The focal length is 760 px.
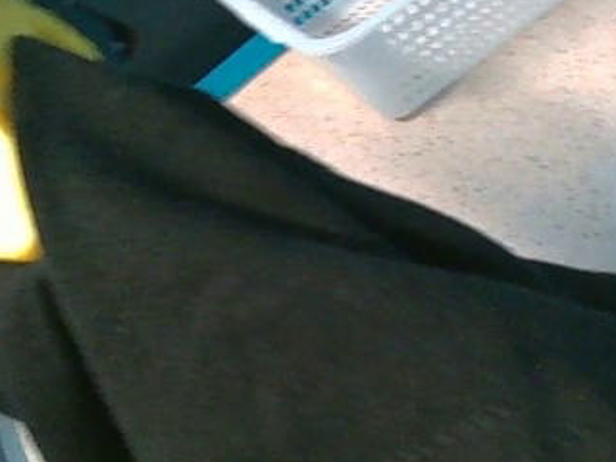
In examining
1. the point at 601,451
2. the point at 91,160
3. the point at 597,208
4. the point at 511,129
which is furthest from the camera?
the point at 511,129

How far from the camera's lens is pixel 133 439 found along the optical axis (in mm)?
104

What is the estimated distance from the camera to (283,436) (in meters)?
0.098

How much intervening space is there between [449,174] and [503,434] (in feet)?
1.403

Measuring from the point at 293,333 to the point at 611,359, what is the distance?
1.61 inches

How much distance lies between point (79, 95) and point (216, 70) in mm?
685

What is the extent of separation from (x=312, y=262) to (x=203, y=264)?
0.050 feet

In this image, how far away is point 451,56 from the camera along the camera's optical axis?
542 mm

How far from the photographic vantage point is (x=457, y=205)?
1.590 ft

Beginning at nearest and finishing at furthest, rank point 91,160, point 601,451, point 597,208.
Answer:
point 601,451 → point 91,160 → point 597,208

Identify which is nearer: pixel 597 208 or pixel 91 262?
pixel 91 262

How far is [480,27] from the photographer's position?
1.767ft

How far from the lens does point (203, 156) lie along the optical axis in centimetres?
11.2

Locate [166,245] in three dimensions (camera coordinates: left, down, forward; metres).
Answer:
(0.020, 0.002, 0.104)

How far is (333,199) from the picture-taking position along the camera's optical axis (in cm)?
11.5

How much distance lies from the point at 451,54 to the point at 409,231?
44.9 cm

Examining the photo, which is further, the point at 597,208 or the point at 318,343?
the point at 597,208

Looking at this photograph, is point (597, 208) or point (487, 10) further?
point (487, 10)

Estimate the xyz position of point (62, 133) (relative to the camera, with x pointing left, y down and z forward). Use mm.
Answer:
(36, -14, 111)

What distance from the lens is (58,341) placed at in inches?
4.39

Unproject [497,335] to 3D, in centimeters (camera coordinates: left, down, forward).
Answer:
(-2.4, 1.3, 9.6)

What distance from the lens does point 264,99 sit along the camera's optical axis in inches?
26.92
